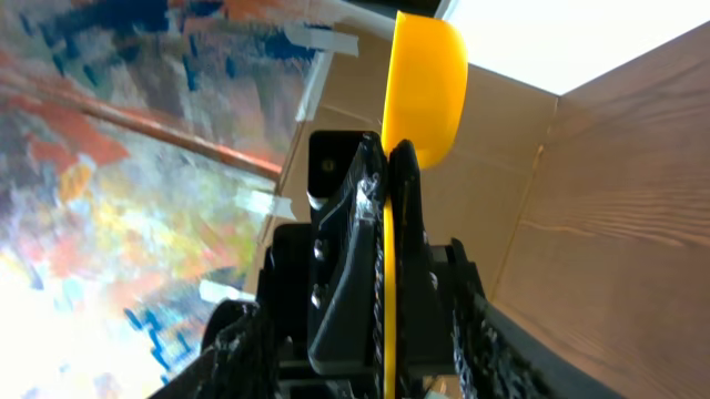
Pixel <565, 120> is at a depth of 84 cm.
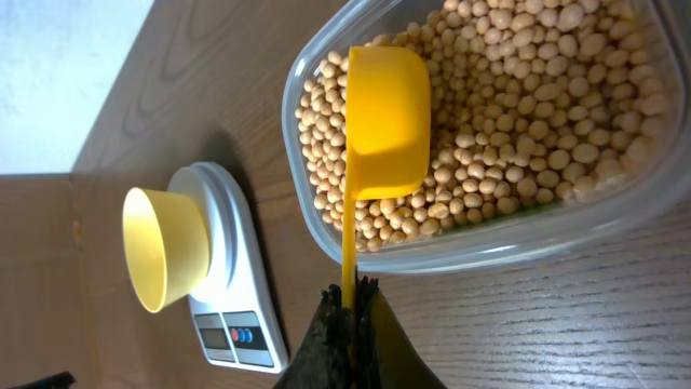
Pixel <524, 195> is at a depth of 14 cm.
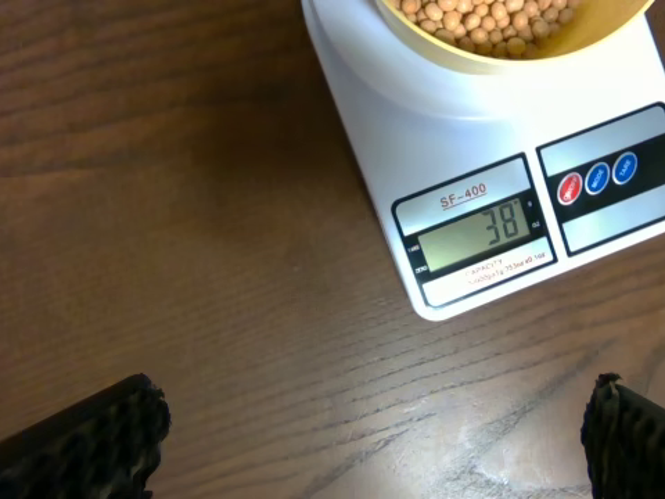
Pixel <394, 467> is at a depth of 23 cm.
